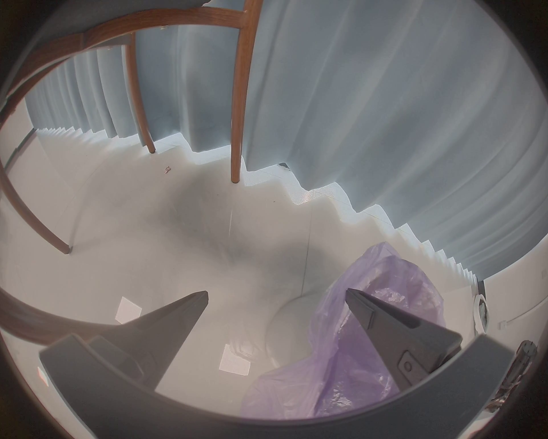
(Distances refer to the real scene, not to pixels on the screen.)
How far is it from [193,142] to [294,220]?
394mm

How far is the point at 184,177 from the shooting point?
0.40 metres

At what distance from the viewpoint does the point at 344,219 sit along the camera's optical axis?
47.9 centimetres

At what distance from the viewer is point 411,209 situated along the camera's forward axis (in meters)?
0.44

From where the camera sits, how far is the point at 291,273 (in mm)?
343

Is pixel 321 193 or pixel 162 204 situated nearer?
pixel 162 204

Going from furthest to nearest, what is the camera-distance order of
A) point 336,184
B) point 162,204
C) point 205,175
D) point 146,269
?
point 336,184 → point 205,175 → point 162,204 → point 146,269

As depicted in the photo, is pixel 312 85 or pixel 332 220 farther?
pixel 332 220

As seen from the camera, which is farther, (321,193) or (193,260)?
(321,193)

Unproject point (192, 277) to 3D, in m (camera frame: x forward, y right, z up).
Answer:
(0.282, -0.175, -0.124)

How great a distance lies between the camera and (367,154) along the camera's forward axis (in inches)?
14.61

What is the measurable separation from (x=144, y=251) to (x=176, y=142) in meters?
0.42

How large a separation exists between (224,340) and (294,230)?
0.31m

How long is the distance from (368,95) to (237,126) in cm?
28.6

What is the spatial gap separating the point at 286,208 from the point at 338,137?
0.775 feet

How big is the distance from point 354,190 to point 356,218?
109mm

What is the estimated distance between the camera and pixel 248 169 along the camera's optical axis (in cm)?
42.2

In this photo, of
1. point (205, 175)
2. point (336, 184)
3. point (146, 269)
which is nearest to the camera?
point (146, 269)

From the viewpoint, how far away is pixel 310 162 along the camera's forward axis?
38.6 centimetres

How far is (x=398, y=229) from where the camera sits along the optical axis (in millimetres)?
560

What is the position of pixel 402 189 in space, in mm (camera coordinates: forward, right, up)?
(410, 444, 104)

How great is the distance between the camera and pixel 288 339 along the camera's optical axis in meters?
0.26

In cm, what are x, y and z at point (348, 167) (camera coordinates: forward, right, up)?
(42.2, 23.3, 16.2)
